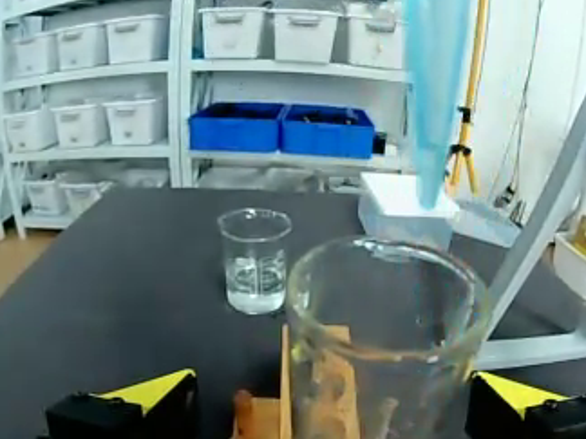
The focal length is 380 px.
Input: Measure the surface at 75,364 to the surface at 192,219, straight line. Reply in plain English.
Output: Around 0.29 m.
Input: Depth to the surface at 236,51, please. Reply in plain English.
Output: It's 1.56 m away.
Input: Give the depth of the surface at 483,168 relative to the camera. Reply in plain English.
Output: I'd estimate 2.30 m.
Input: Tell me if the surface at 391,177 is nearer to the camera than 0.9 m. (Y/N)
Output: Y.
